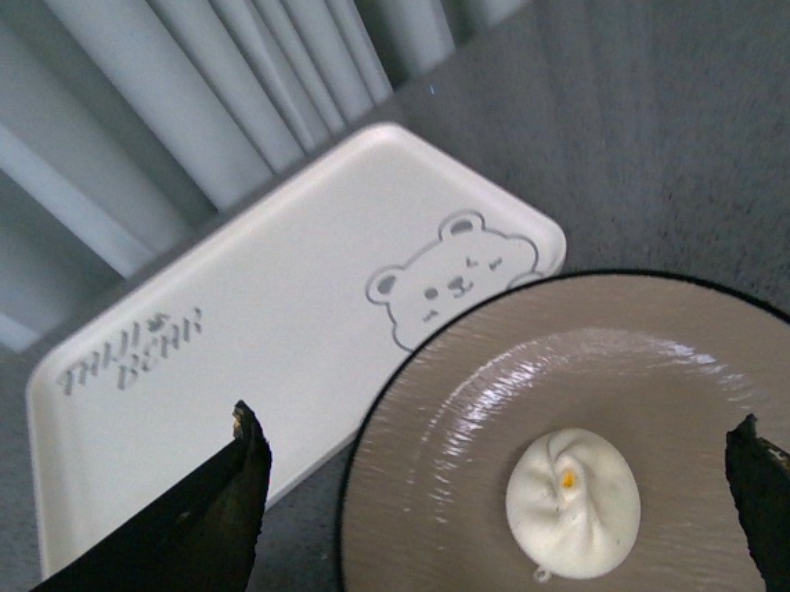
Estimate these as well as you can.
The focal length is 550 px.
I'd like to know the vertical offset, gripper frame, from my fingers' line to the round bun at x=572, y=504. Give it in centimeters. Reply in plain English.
Shift 9.0 cm down to line up.
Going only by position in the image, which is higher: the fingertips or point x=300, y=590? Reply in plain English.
In the image, the fingertips appear higher than point x=300, y=590.
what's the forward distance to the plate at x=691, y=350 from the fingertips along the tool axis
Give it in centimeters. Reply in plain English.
Still 13.3 cm.
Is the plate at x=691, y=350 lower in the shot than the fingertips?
No.
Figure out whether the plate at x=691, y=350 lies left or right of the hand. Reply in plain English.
Right, that's it.
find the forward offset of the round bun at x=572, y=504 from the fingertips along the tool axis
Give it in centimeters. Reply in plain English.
Roughly 6.9 cm.
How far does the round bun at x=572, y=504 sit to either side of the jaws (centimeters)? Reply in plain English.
Looks like 4.0 cm to the right.
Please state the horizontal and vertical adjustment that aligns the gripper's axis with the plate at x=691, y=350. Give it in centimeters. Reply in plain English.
Move 10.3 cm to the right and 6.2 cm down.
